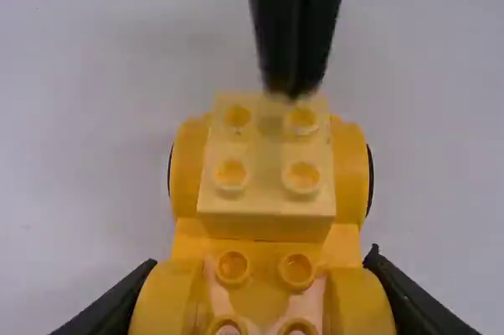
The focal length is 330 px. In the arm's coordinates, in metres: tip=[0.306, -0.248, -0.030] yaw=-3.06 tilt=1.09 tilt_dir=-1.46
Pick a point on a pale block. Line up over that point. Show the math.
Pale block: at (268, 203)
Going straight down, the gripper lands at: (263, 275)
Gap right in the picture ≈ 0.003 m
Gap up in the picture ≈ 0.007 m
Picture right, in the arm's axes = (cos(yaw), sin(yaw)) = (cos(-3.06), sin(-3.06)) = (-0.997, -0.082)
Picture up, in the arm's axes = (-sin(yaw), cos(yaw)) = (0.082, -0.997)
Move = gap right · picture right + gap up · picture up = 0.003 · (-0.997, -0.082) + 0.007 · (0.082, -0.997) = (-0.002, -0.007) m
New position = tip + move = (0.306, -0.248) + (-0.002, -0.007) = (0.304, -0.255) m
Distance to move = √((-0.002)² + (-0.007)²) = 0.007 m
Lined up before moving (within 0.02 m)? 0.007 < 0.02, so yes
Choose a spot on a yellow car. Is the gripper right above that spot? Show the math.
Yellow car: at (266, 240)
Going straight down, the gripper lands at: (263, 275)
Gap right in the picture ≈ 0.001 m
Gap up in the picture ≈ 0.004 m
Picture right, in the arm's axes = (cos(yaw), sin(yaw)) = (cos(-3.06), sin(-3.06)) = (-0.997, -0.082)
Picture up, in the arm's axes = (-sin(yaw), cos(yaw)) = (0.082, -0.997)
Move = gap right · picture right + gap up · picture up = 0.001 · (-0.997, -0.082) + 0.004 · (0.082, -0.997) = (-0.001, -0.004) m
New position = tip + move = (0.306, -0.248) + (-0.001, -0.004) = (0.305, -0.252) m
Distance to move = √((-0.001)² + (-0.004)²) = 0.004 m
Lined up (within 0.02 m)? 0.004 < 0.02, so yes
